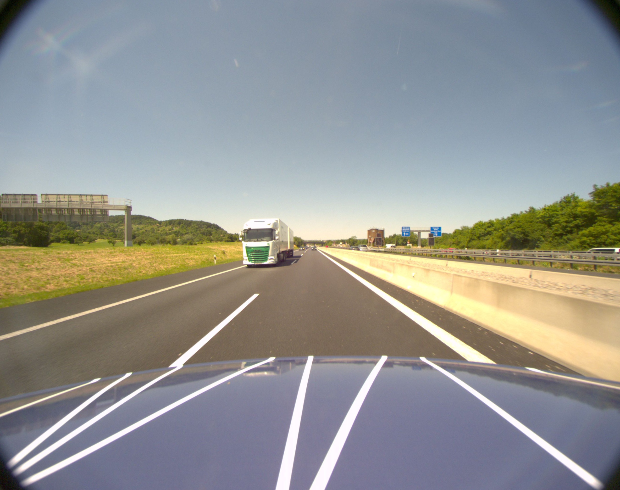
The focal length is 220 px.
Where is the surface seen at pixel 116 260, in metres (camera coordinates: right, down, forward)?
(-15.28, 1.05, 17.07)

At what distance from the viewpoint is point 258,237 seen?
18.6 metres

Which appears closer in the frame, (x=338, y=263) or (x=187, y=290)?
(x=187, y=290)

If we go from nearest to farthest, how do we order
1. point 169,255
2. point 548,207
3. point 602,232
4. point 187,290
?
point 187,290, point 169,255, point 602,232, point 548,207

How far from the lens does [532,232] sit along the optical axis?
4923cm

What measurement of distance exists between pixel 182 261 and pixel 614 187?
215ft

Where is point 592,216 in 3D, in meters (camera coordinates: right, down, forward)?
(48.89, -5.33, 37.86)

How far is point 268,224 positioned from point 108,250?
16.5 metres

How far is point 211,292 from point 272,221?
1047 centimetres

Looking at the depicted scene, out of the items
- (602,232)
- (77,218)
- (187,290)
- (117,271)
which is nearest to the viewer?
(187,290)

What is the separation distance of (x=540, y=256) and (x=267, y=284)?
2594 cm

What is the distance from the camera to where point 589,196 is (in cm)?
3811

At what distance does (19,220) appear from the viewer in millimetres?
32232

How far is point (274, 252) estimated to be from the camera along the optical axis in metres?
16.5

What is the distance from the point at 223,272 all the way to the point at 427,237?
66.1m

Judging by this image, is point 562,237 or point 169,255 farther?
point 562,237

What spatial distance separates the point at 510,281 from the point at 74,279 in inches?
777

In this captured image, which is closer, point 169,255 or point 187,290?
point 187,290

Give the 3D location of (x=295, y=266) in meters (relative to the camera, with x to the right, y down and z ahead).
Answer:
(-1.29, 1.55, 17.42)

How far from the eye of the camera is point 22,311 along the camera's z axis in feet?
21.0

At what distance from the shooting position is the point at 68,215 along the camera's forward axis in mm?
32663

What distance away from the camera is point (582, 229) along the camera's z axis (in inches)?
1541

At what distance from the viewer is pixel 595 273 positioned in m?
14.0
